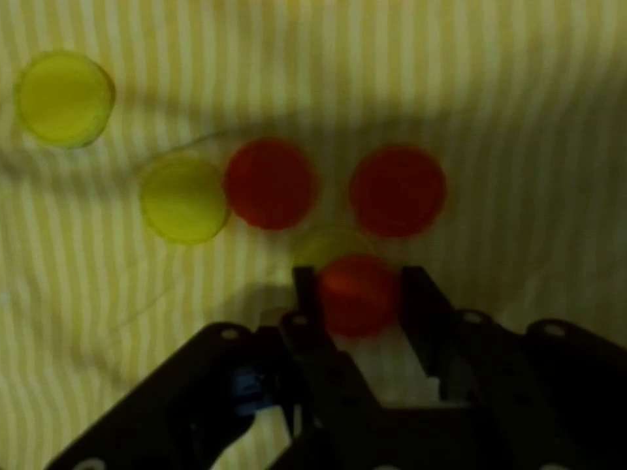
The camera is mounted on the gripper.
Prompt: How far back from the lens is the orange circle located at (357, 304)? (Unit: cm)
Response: 15.8 cm

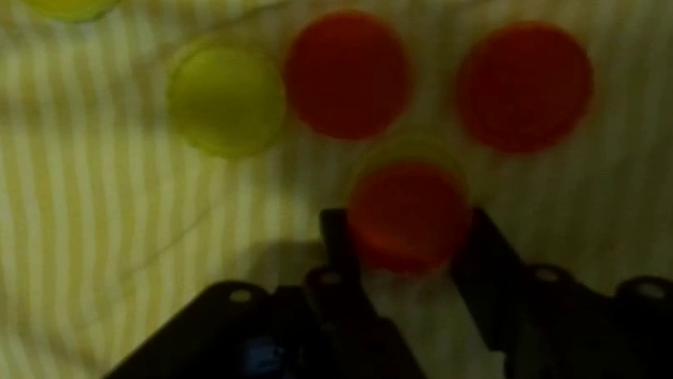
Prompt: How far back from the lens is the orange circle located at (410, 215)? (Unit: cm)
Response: 14.7 cm

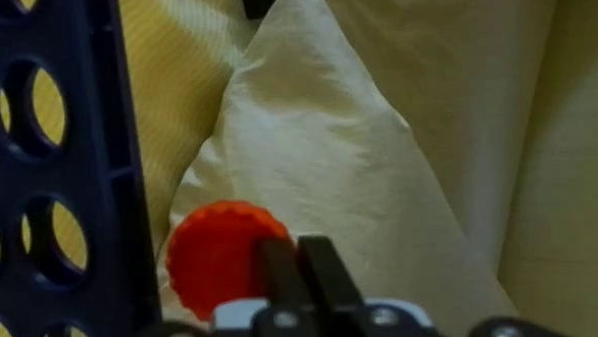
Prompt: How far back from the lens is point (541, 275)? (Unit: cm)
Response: 134.3 cm

